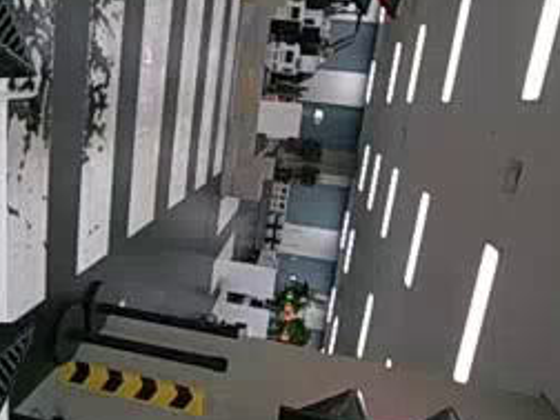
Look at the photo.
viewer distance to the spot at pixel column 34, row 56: 180cm.
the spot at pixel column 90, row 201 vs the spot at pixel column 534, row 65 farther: The spot at pixel column 534, row 65.
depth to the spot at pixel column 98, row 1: 228cm.
